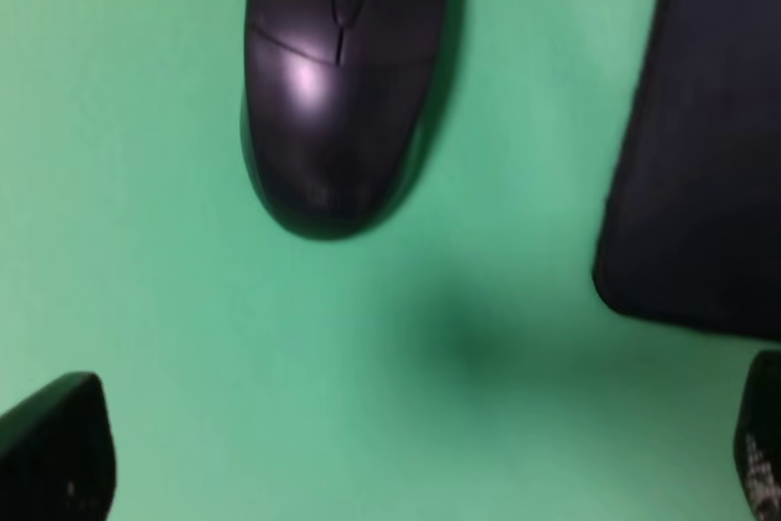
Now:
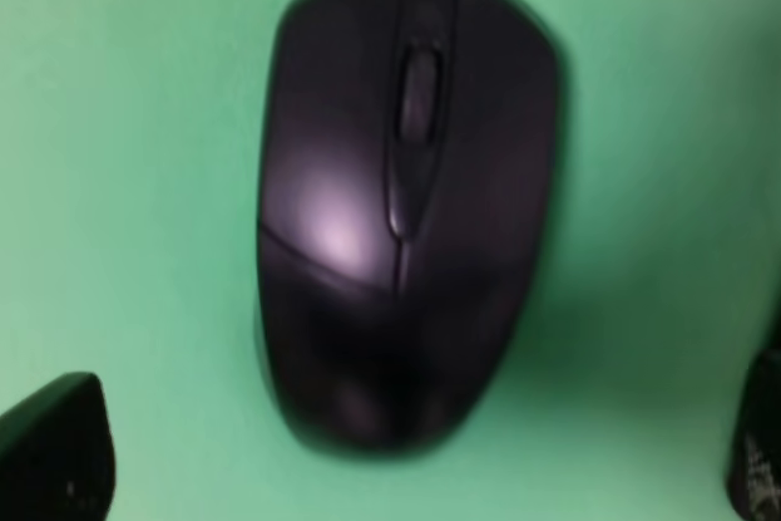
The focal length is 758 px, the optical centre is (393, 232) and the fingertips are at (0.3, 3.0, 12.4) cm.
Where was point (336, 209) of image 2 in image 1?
[299, 9]
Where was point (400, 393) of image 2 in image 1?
[343, 150]
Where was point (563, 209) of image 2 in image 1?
[463, 56]
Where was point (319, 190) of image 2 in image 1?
out of view
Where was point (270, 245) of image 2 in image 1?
[253, 36]
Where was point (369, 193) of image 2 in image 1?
out of view
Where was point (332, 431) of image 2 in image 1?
[296, 188]
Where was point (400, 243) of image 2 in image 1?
[342, 30]
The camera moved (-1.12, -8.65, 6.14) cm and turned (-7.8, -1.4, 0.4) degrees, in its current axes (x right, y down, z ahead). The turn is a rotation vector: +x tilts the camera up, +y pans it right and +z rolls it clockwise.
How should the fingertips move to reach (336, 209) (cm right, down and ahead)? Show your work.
Same point in image 1: (299, 9)
Lens distortion: small
With the camera's turn undone = (299, 9) rotated by (7.8, 1.4, -0.4) degrees = (311, -107)
Parallax in y = -107 - 209 = -316 px
Pixels from centre = -107 - 232 = -339 px
Depth = (focal length * move down - pixels from centre * move ahead) / parallax = (758 * (-8.65) - (-339) * 6.14) / (-316) = (-6556.7 - (-2081.46)) / (-316) = -4475.24 / (-316) = 14.2 cm
Right of the camera = (x - centre x) * depth / focal length = (336 - 393) * 14.2 / 758 = -1.1 cm
Down from the camera = (y - centre y) * depth / focal length = (209 - 232) * 14.2 / 758 = -0.4 cm
Offset = (right, down, depth) - fingertips = (-1.1, -0.4, 14.2) - (0.3, 3.0, 12.4) = (-1.4, -3.4, 1.8) cm
Between the fingers? no
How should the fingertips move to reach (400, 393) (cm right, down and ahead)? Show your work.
Same point in image 1: (343, 150)
Lens distortion: small
With the camera's turn undone = (343, 150) rotated by (7.8, 1.4, -0.4) degrees = (360, 44)
Parallax in y = 44 - 393 = -349 px
Pixels from centre = 44 - 232 = -188 px
Depth = (focal length * move down - pixels from centre * move ahead) / parallax = (758 * (-8.65) - (-188) * 6.14) / (-349) = (-6556.7 - (-1154.32)) / (-349) = -5402.38 / (-349) = 15.5 cm
Right of the camera = (x - centre x) * depth / focal length = (400 - 393) * 15.5 / 758 = 0.1 cm
Down from the camera = (y - centre y) * depth / focal length = (393 - 232) * 15.5 / 758 = 3.3 cm
Offset = (right, down, depth) - fingertips = (0.1, 3.3, 15.5) - (0.3, 3.0, 12.4) = (-0.2, 0.3, 3.1) cm
Between the fingers? no
